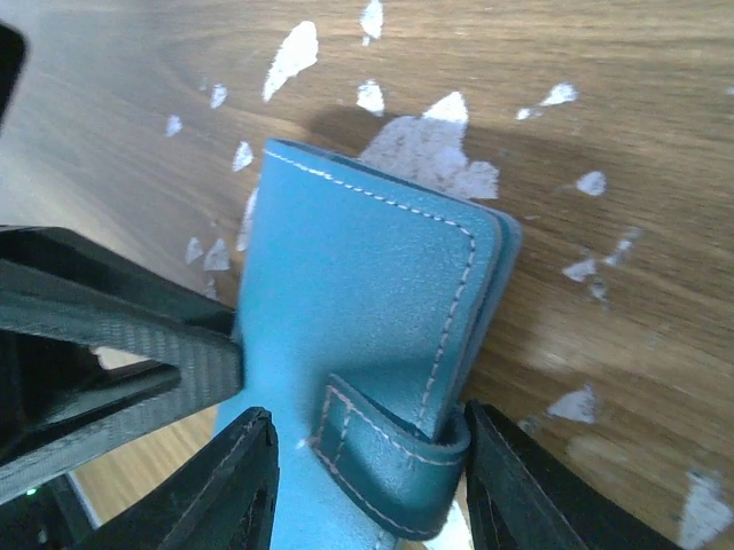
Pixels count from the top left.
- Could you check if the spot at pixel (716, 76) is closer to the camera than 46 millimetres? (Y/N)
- N
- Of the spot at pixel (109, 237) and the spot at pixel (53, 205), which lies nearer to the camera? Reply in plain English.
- The spot at pixel (109, 237) sits closer.
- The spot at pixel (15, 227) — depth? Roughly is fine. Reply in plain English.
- It's 140 millimetres away.
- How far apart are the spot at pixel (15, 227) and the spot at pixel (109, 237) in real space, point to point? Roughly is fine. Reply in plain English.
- Roughly 95 millimetres in a straight line.
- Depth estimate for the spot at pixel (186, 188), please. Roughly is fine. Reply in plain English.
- 176 millimetres.
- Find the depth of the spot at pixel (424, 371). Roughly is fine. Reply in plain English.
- Approximately 79 millimetres.
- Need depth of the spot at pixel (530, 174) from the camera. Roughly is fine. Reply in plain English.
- Close to 89 millimetres.
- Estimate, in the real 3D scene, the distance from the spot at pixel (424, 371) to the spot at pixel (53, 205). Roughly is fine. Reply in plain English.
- About 308 millimetres, straight-line.
